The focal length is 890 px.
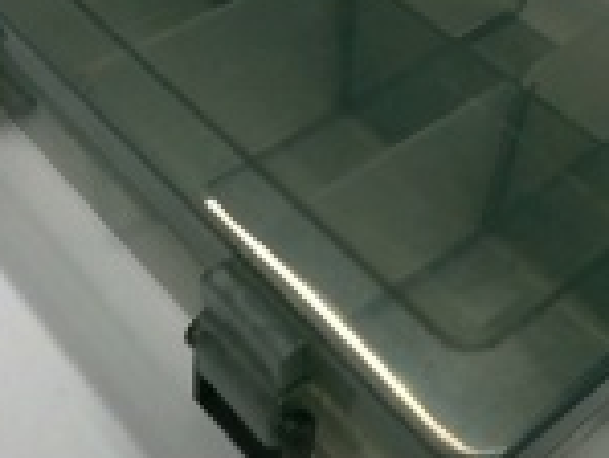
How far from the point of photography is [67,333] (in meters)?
0.176

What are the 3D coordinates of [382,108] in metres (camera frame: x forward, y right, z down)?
(0.202, 0.017, -0.027)

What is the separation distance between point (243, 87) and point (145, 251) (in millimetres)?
40

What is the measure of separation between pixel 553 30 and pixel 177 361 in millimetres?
136

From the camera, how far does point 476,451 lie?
0.112 m

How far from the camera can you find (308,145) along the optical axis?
0.687 ft

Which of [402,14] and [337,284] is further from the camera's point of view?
[402,14]

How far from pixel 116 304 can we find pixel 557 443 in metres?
0.095

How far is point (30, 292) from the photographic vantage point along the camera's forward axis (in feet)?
0.600

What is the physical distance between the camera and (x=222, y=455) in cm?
15.9

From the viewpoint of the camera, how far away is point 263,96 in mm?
194

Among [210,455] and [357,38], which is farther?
[357,38]

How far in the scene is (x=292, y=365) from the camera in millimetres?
129

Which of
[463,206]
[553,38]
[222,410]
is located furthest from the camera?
[553,38]

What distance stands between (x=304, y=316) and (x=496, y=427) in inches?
1.21

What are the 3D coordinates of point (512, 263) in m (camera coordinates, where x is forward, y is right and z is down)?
(0.187, 0.044, 0.008)

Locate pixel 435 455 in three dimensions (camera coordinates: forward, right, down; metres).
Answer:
(0.113, 0.017, 0.029)

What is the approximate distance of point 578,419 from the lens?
0.122m

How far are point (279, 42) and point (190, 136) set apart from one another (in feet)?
0.157

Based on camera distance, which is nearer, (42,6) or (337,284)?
(337,284)

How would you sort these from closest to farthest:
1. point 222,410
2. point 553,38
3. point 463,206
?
point 222,410
point 463,206
point 553,38

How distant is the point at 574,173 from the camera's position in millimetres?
162

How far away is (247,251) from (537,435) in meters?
0.049
